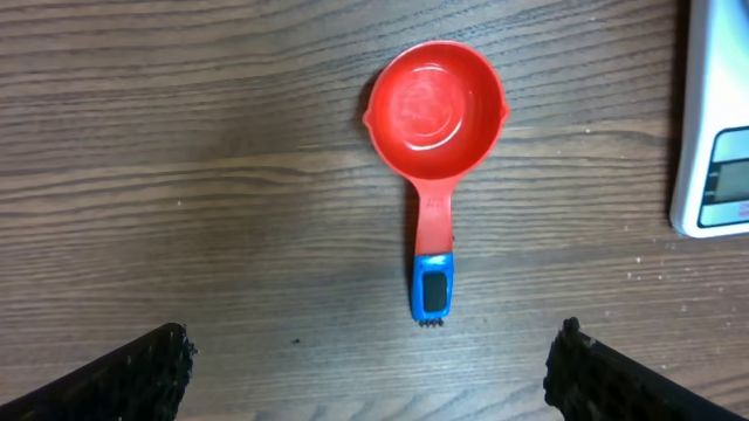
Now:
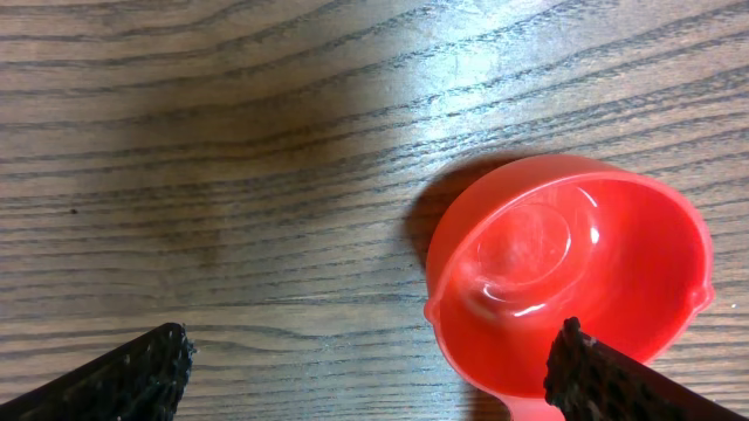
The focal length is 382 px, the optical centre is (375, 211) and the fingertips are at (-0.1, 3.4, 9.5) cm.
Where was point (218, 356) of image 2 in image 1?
[252, 187]
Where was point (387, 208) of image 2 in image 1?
[350, 90]
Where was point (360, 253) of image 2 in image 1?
[335, 118]
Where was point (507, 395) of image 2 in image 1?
[416, 177]
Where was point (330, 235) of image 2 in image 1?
[316, 107]
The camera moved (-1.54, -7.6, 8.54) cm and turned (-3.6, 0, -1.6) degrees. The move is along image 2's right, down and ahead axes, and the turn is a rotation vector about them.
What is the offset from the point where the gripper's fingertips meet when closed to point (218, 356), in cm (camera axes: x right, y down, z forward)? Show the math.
Match in image 1: (252, 187)
Lens distortion: small
With the camera's turn undone = (252, 187) rotated by (3.6, 0, 1.6) degrees = (252, 159)
Shift in y = 159 - 356 = -197 px
Pixels from centre = 159 - 211 = -52 px
Depth = (focal length · move down - pixels from centre · move ahead) / shift = (382 · (-7.6) - (-52) · 8.54) / (-197) = (-2903.2 - (-444.08)) / (-197) = -2459.12 / (-197) = 12.5 cm
Right of the camera = (x - centre x) · depth / focal length = (218 - 375) · 12.5 / 382 = -5.1 cm
Down from the camera = (y - centre y) · depth / focal length = (356 - 211) · 12.5 / 382 = 4.7 cm
Offset = (right, down, depth) - fingertips = (-5.1, 4.7, 12.5) - (-0.1, 3.4, 9.5) = (-5.0, 1.3, 3.0) cm
Between the fingers? no
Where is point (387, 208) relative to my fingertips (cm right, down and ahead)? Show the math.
Match in image 1: (350, 90)
Lens distortion: small
With the camera's turn undone = (350, 90) rotated by (3.6, 0, 1.6) degrees = (353, 62)
Shift in y = 62 - 208 = -146 px
Pixels from centre = 62 - 211 = -149 px
Depth = (focal length · move down - pixels from centre · move ahead) / shift = (382 · (-7.6) - (-149) · 8.54) / (-146) = (-2903.2 - (-1272.46)) / (-146) = -1630.74 / (-146) = 11.2 cm
Right of the camera = (x - centre x) · depth / focal length = (387 - 375) · 11.2 / 382 = 0.4 cm
Down from the camera = (y - centre y) · depth / focal length = (208 - 211) · 11.2 / 382 = -0.1 cm
Offset = (right, down, depth) - fingertips = (0.4, -0.1, 11.2) - (-0.1, 3.4, 9.5) = (0.5, -3.5, 1.7) cm
Between the fingers? no
